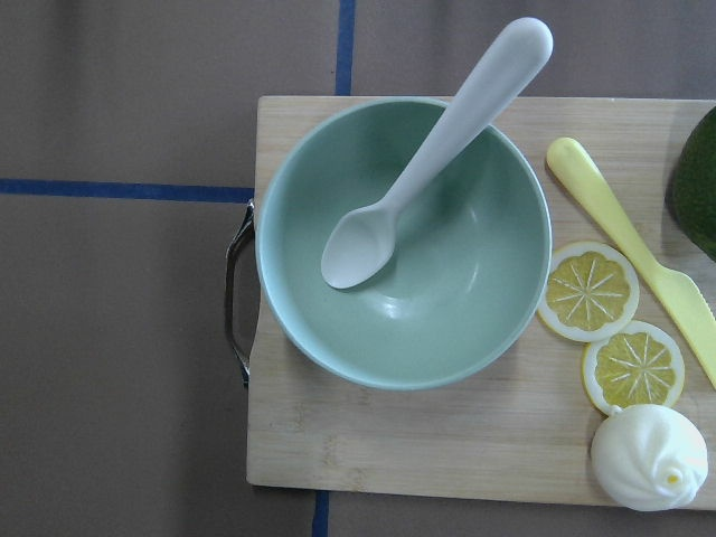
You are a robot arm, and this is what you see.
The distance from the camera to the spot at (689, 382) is 301mm.
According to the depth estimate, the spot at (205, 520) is 335mm from the camera.
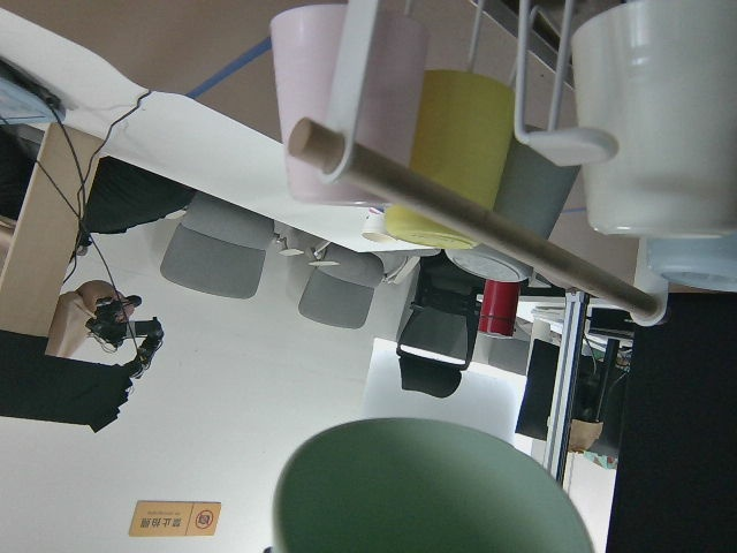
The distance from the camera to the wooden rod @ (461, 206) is 205mm.
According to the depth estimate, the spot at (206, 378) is 2433mm from the camera.
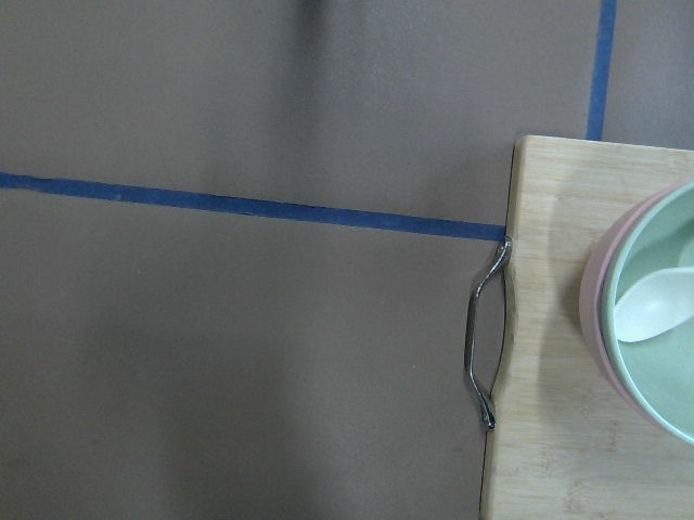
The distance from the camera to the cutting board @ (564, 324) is 301mm.
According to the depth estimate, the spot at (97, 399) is 307mm from the camera.
